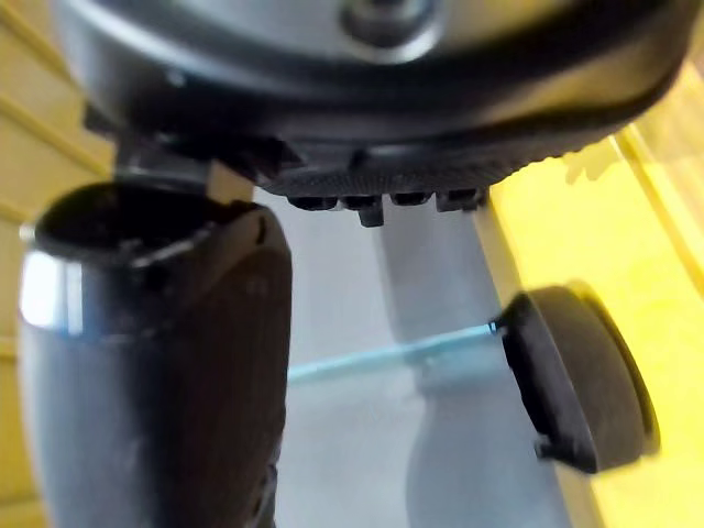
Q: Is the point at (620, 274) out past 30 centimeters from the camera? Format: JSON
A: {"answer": false}
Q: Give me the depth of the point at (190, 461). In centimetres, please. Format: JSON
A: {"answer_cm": 4.7}
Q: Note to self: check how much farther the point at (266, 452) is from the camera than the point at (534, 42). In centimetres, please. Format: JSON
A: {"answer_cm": 2.4}
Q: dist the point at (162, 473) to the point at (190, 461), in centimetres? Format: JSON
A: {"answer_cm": 0.4}
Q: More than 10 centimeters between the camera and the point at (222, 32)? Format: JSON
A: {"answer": false}
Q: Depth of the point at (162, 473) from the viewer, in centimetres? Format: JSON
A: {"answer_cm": 4.3}
